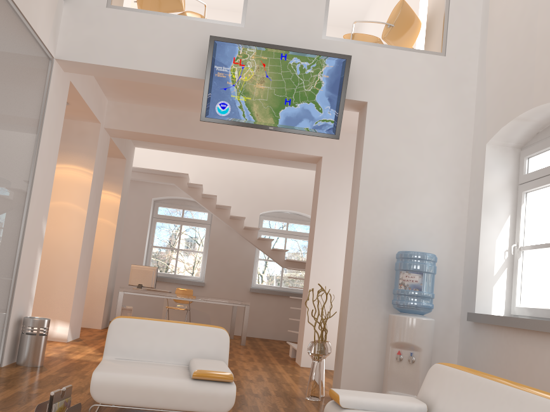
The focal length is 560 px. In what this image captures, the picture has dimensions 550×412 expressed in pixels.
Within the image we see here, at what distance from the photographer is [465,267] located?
220 inches

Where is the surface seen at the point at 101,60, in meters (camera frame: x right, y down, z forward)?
(-1.72, -1.44, 5.56)

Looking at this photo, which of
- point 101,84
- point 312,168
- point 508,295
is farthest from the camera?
point 312,168

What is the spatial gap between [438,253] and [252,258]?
6.56 m

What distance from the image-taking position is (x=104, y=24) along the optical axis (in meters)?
5.61

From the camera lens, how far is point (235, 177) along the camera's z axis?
1203cm

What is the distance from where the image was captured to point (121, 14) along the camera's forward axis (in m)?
5.64

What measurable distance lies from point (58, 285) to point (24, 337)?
7.08ft

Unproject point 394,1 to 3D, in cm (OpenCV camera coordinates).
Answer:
(125, -214, 599)

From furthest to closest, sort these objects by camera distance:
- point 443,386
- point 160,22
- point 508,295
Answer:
point 160,22 → point 508,295 → point 443,386

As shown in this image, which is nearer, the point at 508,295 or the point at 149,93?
the point at 508,295

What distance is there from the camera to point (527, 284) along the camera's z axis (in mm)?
5365

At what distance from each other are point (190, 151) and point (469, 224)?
20.1ft

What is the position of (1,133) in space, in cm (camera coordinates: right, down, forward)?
(-221, -59, 450)

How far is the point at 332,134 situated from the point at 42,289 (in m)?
4.43

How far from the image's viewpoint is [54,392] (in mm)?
3355

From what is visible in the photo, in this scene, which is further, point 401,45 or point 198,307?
point 198,307

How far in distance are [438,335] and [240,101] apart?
2993mm

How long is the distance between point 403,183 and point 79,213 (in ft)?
14.3

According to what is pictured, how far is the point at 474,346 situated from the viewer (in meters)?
5.19

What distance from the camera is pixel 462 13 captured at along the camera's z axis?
19.8 ft

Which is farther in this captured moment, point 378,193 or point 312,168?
point 312,168

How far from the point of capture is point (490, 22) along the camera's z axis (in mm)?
5797
